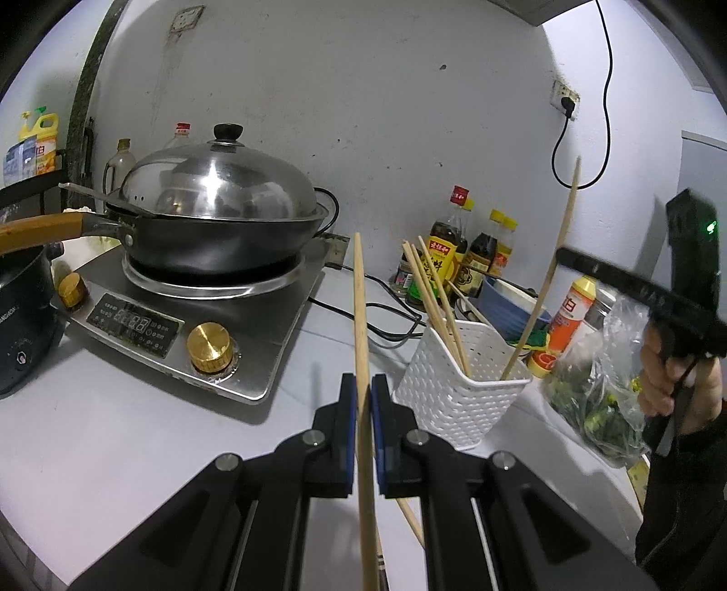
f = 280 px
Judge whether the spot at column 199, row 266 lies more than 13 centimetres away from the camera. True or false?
True.
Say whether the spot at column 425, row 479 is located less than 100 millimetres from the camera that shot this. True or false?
True.
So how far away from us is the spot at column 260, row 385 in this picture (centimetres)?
That's 21.6 centimetres.
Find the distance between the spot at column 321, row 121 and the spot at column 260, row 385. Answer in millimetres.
About 548 millimetres, straight-line.
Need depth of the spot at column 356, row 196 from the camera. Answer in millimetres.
Somewhere near 584 millimetres.
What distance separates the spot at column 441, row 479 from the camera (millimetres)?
The spot at column 441, row 479 sits about 61 millimetres away.
